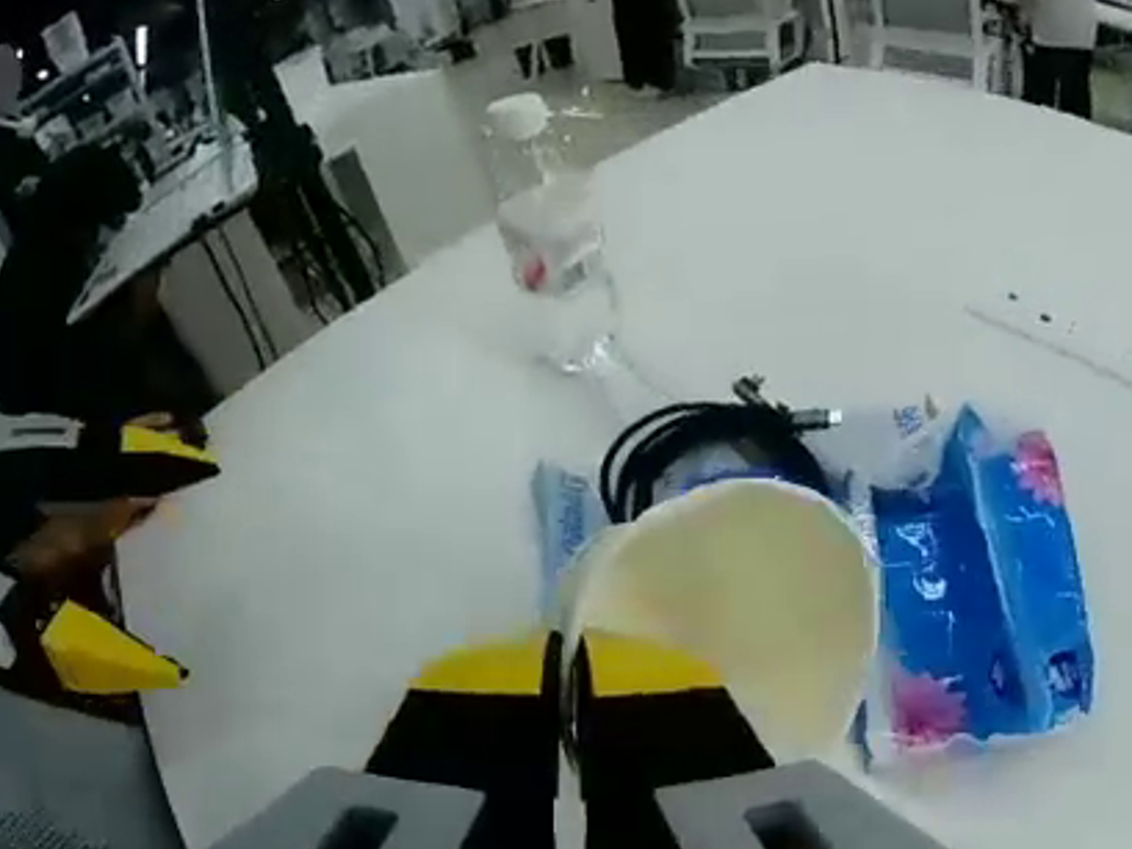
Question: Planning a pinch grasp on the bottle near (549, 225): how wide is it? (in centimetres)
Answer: 5.7 centimeters

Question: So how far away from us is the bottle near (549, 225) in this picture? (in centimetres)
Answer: 31.2 centimeters

